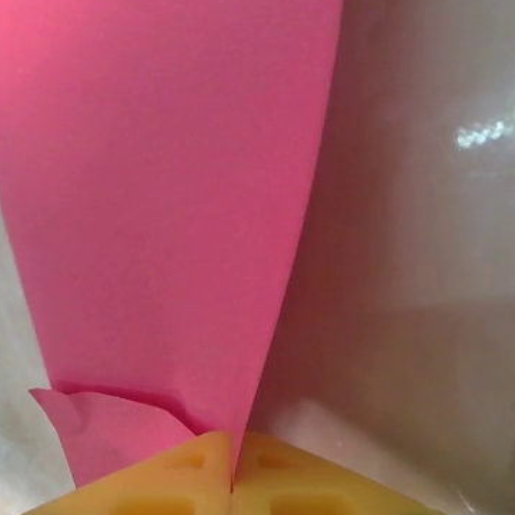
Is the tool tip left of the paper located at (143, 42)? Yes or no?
no
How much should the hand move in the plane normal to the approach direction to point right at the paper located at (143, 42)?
1.7 centimetres left / 6.2 centimetres up
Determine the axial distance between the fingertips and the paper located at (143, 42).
approximately 4.3 centimetres
